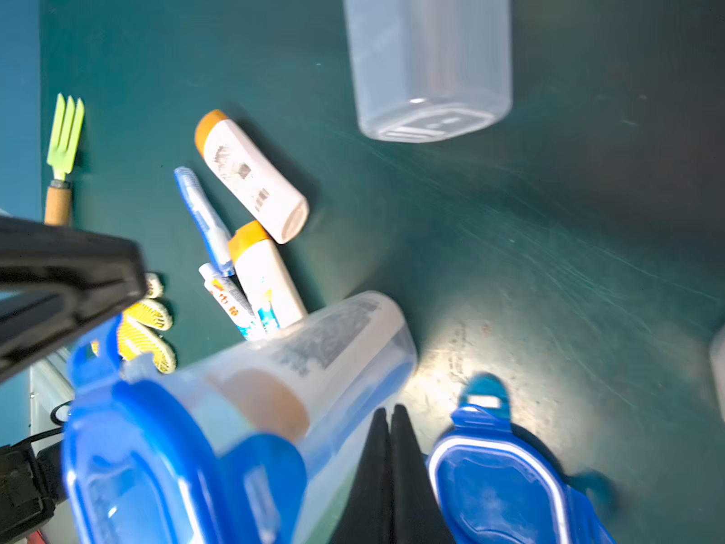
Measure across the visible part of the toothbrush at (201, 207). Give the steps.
Actual size: about 11.0 cm
Opposite edges: (183, 166), (232, 275)
Apparent size = sqrt((232 - 183)^2 + (275 - 166)^2) = 120 px
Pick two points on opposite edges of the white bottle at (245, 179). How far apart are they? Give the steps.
Actual size: about 3.8 cm
Opposite edges: (232, 192), (267, 160)
Apparent size = sqrt((267 - 232)^2 + (192 - 160)^2) = 47 px
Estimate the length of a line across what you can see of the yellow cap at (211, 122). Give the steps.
Actual size: about 3.5 cm
Opposite edges: (196, 146), (220, 110)
Apparent size = sqrt((220 - 196)^2 + (146 - 110)^2) = 43 px
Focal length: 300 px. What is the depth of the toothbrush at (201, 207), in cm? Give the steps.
Distance from the camera = focal length * actual size / apparent size = 300 * 11.0 / 120 = 27.5 cm
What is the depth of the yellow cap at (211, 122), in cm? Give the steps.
Distance from the camera = focal length * actual size / apparent size = 300 * 3.5 / 43 = 24.4 cm
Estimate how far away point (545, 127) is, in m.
0.162
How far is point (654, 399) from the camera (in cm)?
15.1
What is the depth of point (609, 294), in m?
0.156
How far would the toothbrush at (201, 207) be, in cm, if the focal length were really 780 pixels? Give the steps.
Distance from the camera = focal length * actual size / apparent size = 780 * 11.0 / 120 = 71.5 cm
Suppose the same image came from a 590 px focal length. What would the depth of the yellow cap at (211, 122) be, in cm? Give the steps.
Distance from the camera = focal length * actual size / apparent size = 590 * 3.5 / 43 = 48.0 cm
